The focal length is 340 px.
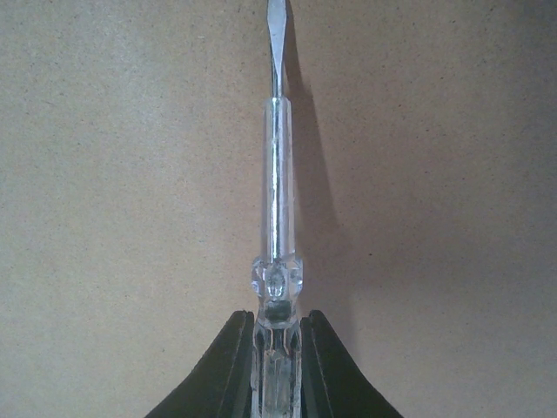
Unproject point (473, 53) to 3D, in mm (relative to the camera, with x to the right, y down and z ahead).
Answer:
(37, -29, 64)

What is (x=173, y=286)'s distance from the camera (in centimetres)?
10.0

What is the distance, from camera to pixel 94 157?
82 mm

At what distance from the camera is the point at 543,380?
107 millimetres

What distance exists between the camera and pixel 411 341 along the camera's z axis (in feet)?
0.336

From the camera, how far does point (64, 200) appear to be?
0.089 meters

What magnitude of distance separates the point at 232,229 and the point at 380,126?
1.70 inches

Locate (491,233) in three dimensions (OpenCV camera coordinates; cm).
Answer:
(5.2, 0.7, 8.2)

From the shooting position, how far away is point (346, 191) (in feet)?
0.262

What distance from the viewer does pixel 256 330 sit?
0.250 ft

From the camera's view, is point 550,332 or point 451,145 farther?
point 550,332

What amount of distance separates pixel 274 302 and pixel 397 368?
61mm

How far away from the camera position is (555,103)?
0.219 feet

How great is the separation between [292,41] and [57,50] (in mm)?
49

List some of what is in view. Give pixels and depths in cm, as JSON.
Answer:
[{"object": "flat-blade screwdriver", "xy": [276, 200], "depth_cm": 7.5}]

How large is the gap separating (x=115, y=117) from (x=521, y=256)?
0.103m

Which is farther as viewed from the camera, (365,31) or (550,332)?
(550,332)

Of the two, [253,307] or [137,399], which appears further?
[137,399]
